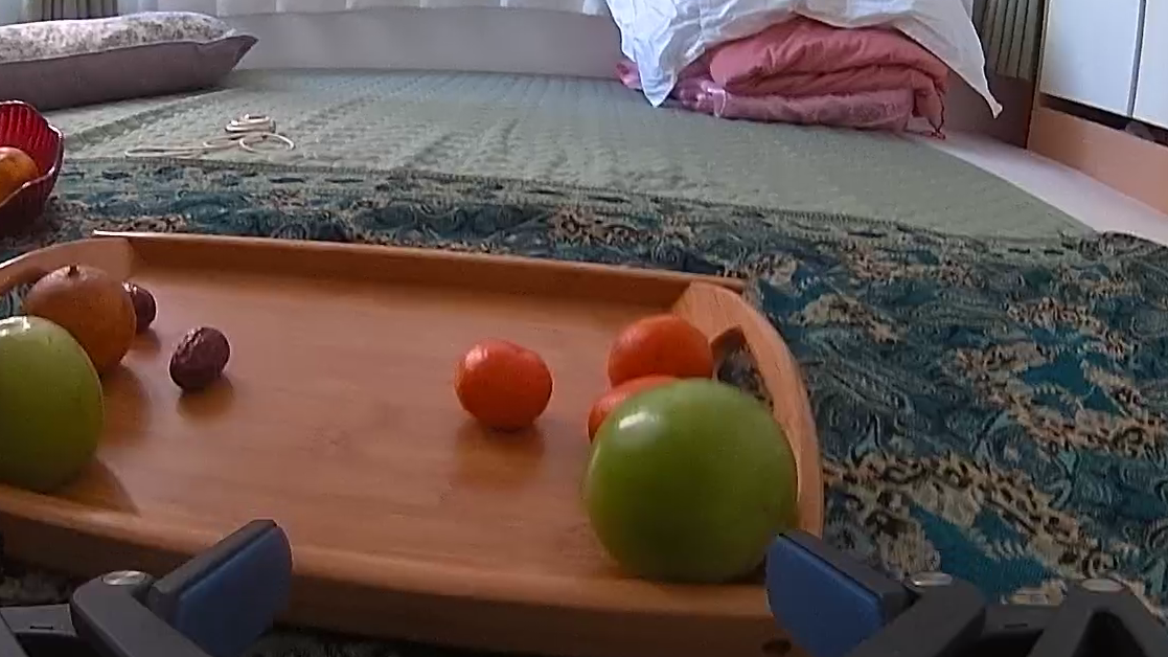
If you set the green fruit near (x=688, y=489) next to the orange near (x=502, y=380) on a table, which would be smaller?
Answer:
The orange
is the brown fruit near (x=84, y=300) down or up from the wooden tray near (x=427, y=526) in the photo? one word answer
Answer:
Up
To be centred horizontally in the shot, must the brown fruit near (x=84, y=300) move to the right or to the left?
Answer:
Right
